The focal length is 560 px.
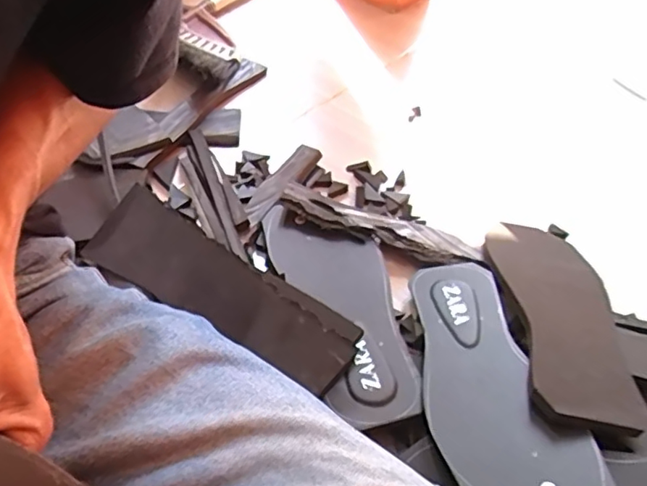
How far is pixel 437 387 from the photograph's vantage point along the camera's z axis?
43.2cm

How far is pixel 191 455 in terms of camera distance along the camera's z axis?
0.286m

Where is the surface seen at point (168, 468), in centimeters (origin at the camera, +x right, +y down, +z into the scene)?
(-8.0, 11.6, 28.3)

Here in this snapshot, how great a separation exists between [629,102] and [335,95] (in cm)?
43.0

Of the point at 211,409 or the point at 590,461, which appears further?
the point at 590,461

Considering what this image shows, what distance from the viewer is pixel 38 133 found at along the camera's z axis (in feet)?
0.930

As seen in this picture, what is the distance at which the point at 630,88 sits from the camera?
2.637ft

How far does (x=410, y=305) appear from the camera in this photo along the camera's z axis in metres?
0.516

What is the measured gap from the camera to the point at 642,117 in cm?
83.4

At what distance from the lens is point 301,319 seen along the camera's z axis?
1.444 feet

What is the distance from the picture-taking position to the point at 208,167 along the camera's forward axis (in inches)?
23.98

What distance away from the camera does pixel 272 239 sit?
1.811 ft

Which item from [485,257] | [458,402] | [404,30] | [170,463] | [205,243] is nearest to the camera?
[170,463]

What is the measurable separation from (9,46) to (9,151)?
0.054 metres

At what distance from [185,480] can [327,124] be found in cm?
54.1

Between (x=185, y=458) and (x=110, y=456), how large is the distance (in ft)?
0.124

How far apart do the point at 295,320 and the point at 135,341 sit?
0.144 metres

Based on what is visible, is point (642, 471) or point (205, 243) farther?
point (205, 243)

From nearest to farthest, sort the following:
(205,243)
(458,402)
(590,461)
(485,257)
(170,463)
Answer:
(170,463) < (590,461) < (458,402) < (205,243) < (485,257)

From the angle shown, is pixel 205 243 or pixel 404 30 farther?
pixel 404 30

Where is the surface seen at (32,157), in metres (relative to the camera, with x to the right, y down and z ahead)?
(-0.144, -0.042, 0.273)

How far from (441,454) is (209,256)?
245mm

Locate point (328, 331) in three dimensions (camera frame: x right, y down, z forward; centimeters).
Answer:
(0.4, 6.8, 42.8)
